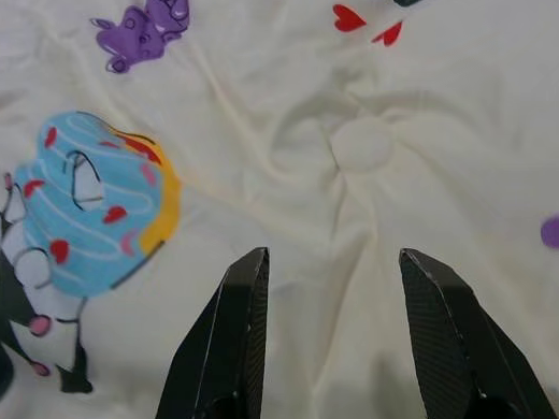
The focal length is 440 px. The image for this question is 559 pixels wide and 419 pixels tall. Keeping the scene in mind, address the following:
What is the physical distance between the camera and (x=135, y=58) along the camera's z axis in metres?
0.36

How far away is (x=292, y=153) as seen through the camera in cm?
26.4

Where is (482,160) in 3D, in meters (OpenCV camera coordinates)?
(0.098, -0.023, 0.211)

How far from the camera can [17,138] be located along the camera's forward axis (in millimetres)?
335

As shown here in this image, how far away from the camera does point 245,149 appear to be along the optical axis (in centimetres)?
28.3

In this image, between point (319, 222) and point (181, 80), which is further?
point (181, 80)

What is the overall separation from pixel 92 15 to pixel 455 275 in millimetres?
417

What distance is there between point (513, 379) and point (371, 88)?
0.22 metres

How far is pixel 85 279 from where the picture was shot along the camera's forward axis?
0.23 m

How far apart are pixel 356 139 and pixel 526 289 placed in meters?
0.13

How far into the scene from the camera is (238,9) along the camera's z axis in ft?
1.14

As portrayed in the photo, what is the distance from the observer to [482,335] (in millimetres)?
77

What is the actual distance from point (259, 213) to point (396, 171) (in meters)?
0.08

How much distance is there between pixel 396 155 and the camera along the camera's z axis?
0.24m

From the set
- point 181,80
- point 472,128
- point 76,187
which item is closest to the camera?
point 472,128

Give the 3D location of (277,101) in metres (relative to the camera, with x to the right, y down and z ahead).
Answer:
(-0.001, -0.069, 0.286)

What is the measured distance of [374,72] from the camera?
0.27 metres

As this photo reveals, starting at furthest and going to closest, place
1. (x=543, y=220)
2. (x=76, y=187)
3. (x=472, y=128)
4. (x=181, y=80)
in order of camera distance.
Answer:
1. (x=181, y=80)
2. (x=76, y=187)
3. (x=472, y=128)
4. (x=543, y=220)

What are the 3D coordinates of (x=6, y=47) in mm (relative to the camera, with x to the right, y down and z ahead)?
(-241, -144, 407)

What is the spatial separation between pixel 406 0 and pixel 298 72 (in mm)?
90

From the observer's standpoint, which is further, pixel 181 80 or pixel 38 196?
pixel 181 80

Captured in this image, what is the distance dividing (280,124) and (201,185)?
0.07m
